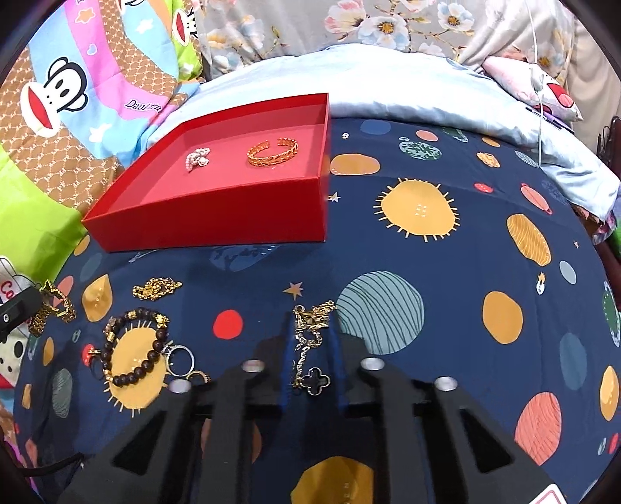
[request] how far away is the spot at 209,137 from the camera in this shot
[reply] Its depth is about 12.7 in.
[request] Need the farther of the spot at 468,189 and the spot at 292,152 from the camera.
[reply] That's the spot at 292,152.
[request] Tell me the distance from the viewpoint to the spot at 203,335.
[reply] Maybe 5.1 in.
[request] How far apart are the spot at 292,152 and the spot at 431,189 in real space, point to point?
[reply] That's roughly 6.0 in.
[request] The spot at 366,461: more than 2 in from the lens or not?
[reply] yes
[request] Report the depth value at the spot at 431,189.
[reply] Close to 7.2 in.
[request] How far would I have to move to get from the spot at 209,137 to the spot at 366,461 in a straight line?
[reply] About 16.6 in apart.
